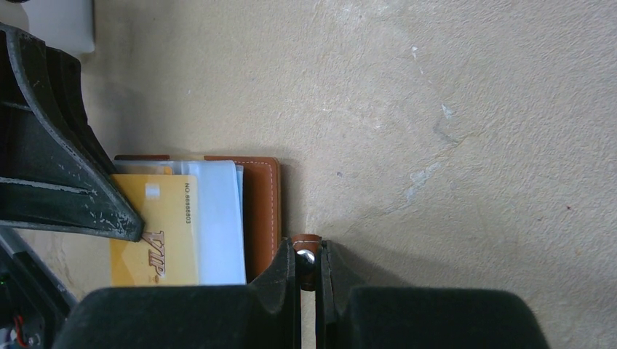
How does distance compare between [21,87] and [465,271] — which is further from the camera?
[21,87]

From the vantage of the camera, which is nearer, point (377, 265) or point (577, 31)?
point (577, 31)

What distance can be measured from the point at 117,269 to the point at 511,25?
9.34 inches

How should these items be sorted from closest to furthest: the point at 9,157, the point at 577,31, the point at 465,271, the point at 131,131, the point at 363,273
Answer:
the point at 577,31, the point at 465,271, the point at 363,273, the point at 9,157, the point at 131,131

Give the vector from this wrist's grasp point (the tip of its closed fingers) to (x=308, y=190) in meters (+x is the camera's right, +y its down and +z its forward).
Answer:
(-0.001, -0.020, 0.008)

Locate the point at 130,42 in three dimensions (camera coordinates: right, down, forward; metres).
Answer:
(-0.133, -0.099, 0.226)

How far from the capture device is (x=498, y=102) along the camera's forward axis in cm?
11.1

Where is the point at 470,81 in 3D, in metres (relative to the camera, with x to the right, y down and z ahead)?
(0.057, -0.036, 0.115)

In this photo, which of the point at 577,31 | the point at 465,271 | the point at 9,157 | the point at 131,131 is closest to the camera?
the point at 577,31

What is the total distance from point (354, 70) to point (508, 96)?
6.1cm

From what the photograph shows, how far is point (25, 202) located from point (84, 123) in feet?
0.180

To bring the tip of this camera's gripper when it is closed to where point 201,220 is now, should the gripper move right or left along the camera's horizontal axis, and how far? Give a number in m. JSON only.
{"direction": "left", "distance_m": 0.062}

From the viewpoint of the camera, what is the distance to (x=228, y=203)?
16.1cm

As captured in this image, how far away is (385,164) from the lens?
0.441 ft

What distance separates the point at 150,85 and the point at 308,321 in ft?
0.656

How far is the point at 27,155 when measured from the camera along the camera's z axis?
0.559 ft

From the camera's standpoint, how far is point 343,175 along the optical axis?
14.5 cm

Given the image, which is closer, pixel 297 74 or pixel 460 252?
pixel 460 252

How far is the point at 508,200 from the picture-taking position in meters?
0.112

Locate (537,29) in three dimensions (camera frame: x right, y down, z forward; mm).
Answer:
(74, -49, 103)

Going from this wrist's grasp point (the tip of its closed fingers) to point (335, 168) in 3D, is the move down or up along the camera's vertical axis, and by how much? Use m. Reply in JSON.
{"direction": "up", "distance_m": 0.031}

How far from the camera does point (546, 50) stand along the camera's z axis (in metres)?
0.102

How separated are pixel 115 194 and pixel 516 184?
198 mm

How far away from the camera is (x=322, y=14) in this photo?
144 mm

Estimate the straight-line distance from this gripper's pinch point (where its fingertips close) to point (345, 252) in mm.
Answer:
19

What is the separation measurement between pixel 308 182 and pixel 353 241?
3.6 centimetres

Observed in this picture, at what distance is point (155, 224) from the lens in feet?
0.615
